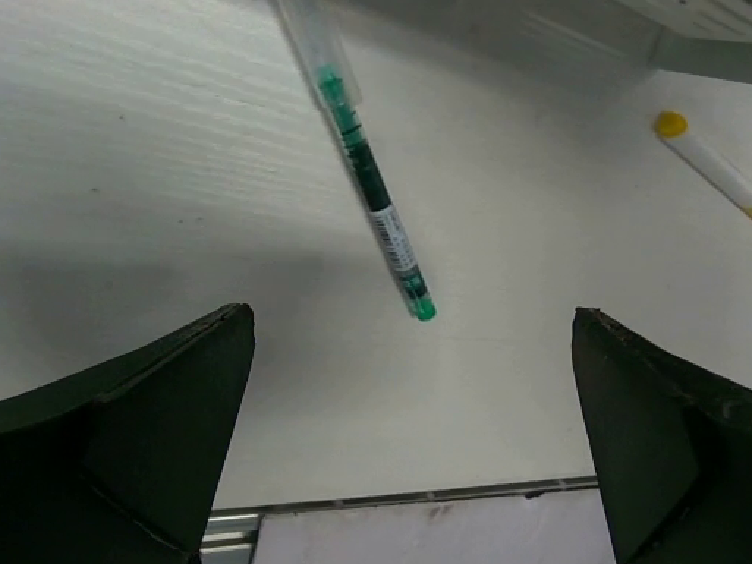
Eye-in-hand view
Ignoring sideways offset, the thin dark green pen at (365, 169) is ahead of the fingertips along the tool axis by 7.9 cm.
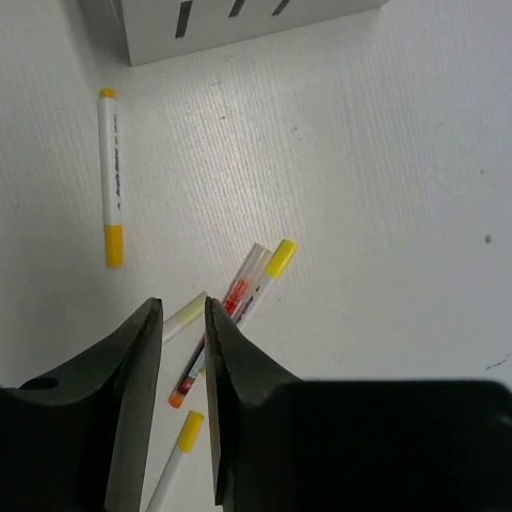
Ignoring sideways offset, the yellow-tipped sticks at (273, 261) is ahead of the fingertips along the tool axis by 11.9 cm.
